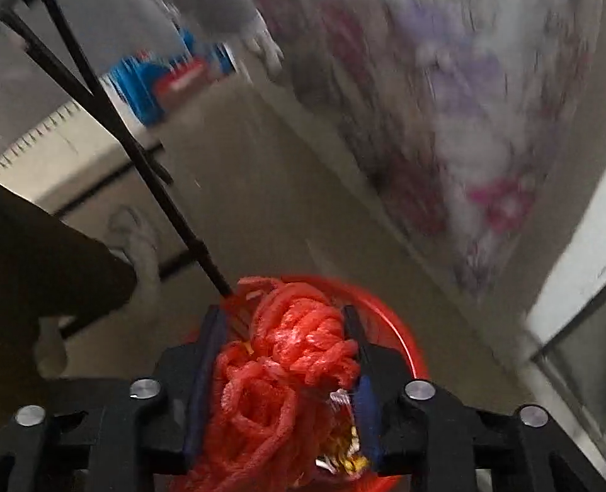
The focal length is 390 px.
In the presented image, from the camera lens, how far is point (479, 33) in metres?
0.166

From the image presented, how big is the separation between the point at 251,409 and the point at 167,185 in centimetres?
100.1

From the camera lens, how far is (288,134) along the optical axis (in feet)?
3.167

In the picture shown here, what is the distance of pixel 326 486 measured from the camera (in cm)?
28.6

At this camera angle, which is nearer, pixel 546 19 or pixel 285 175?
pixel 546 19

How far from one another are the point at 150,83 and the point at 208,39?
1033 millimetres

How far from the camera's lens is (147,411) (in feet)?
0.232

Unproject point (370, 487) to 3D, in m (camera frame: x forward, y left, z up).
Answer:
(0.240, -0.050, -0.176)

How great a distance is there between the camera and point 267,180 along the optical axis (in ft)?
3.061

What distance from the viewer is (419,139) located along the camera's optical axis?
0.952 ft

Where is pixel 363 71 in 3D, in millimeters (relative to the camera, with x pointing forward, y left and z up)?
(345, -60, 167)

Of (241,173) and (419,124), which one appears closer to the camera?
(419,124)

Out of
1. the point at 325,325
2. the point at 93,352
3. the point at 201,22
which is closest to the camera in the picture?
the point at 325,325

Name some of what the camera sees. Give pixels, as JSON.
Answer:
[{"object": "red bin", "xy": [397, 339]}]

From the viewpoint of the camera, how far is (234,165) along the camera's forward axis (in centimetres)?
97.9

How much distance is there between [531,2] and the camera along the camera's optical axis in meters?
0.130

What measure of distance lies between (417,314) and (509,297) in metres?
0.246

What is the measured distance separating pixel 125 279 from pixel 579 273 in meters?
0.591
